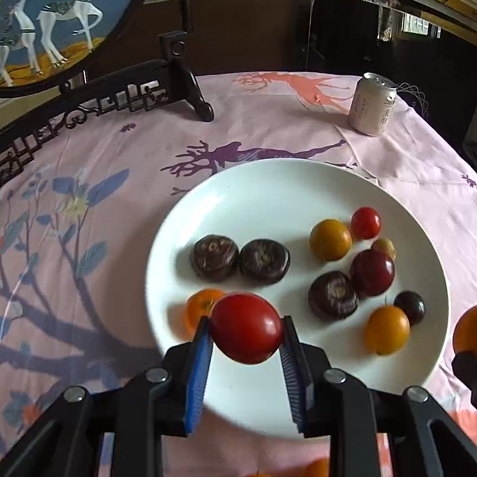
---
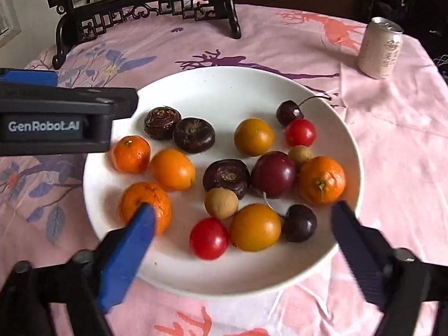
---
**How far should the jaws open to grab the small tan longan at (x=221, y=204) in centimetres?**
2.5

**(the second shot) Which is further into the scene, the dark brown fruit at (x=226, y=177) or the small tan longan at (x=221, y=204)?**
dark brown fruit

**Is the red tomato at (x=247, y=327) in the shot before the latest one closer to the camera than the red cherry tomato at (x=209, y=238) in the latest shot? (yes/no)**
Yes.

